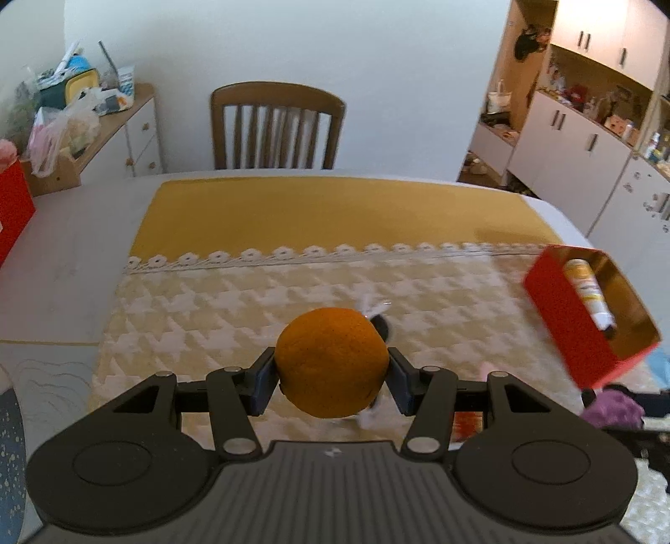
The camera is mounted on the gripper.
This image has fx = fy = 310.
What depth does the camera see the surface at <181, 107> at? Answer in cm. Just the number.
86.7
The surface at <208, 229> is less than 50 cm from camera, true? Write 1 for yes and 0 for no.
1
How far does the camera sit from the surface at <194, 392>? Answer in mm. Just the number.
90
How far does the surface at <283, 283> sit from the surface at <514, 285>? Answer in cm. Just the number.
29.0
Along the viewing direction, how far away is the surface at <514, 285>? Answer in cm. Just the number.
36.1
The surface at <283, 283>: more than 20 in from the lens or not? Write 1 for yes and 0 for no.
0
